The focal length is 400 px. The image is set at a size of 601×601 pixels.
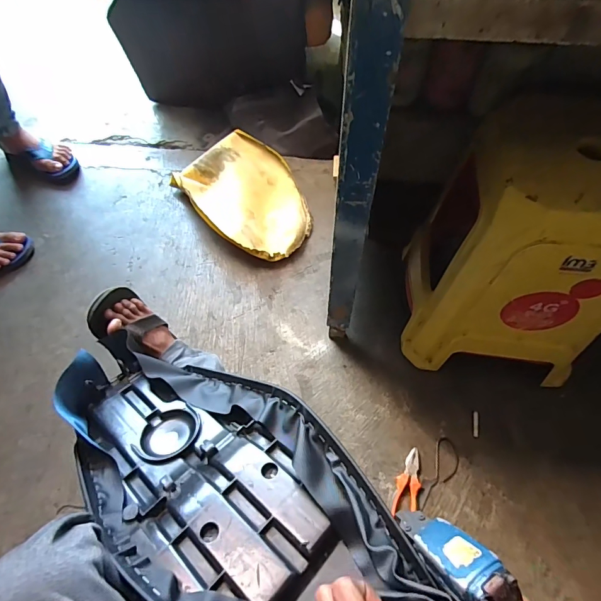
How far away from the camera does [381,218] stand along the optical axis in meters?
1.100

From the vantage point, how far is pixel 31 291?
3.362 feet

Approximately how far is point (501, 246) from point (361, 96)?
1.048 feet

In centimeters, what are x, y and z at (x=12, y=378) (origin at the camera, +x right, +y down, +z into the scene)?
(-64.9, 17.6, 90.0)

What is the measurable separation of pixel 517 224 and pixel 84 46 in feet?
7.057

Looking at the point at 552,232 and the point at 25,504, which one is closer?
the point at 552,232

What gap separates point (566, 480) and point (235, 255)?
90.0cm

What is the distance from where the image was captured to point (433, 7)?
1.271 feet

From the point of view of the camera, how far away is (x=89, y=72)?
1.776 m

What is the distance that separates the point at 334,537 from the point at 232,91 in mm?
1519

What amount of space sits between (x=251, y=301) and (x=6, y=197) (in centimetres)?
87.0

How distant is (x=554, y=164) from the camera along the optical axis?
1.844 feet

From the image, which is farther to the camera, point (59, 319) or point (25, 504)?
point (59, 319)

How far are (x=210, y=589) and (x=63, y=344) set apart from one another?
0.729 m

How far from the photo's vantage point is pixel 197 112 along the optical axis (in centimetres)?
160.2

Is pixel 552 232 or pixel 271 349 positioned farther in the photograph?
pixel 271 349

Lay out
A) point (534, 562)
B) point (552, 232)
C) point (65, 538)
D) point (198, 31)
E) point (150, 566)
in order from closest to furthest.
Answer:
point (65, 538), point (150, 566), point (552, 232), point (534, 562), point (198, 31)

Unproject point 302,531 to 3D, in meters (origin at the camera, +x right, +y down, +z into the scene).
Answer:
(0.003, 0.263, 0.455)

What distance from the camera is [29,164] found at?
1.246 meters

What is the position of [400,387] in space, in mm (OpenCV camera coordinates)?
(226, 196, 895)

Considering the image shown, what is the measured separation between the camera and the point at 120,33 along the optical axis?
1388mm

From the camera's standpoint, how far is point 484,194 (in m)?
0.620

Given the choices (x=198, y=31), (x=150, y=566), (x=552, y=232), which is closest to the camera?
(x=150, y=566)
